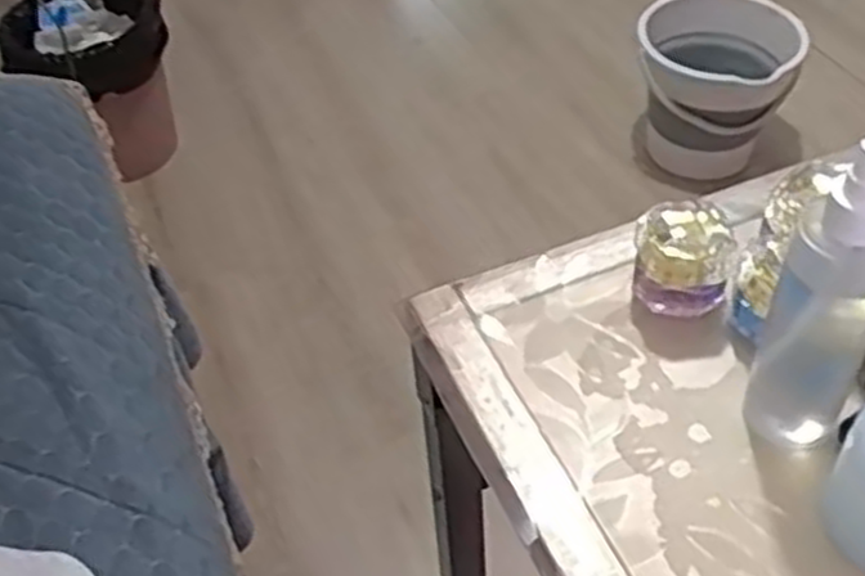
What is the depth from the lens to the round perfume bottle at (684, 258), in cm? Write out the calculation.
Edge pixels: (686, 199), (686, 318)
Real span across the line of sight ≈ 6.8 cm
Apparent span = 318 - 199 = 119 px
Focal length ≈ 960 px
Depth = focal length × real span / apparent span = 960 × 6.8 / 119 = 54.9 cm
